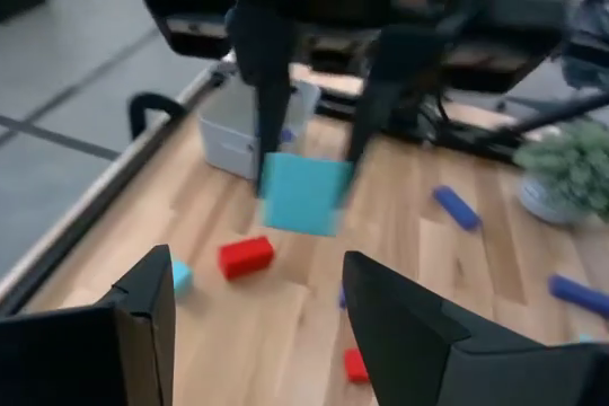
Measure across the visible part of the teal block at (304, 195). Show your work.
Physical size ~ 2.9 cm
Endpoints: (299, 233), (309, 158)
Size in pixels = sqrt((309 - 299)**2 + (233 - 158)**2) = 76 px
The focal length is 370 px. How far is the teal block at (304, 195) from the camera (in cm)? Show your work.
Distance = focal length * physical size / size in pixels = 370 * 2.9 / 76 = 14.1 cm
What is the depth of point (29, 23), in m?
2.769
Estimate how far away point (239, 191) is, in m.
0.530
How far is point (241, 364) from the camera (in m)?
0.361
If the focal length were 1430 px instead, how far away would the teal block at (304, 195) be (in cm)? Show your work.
Distance = focal length * physical size / size in pixels = 1430 * 2.9 / 76 = 54.6 cm
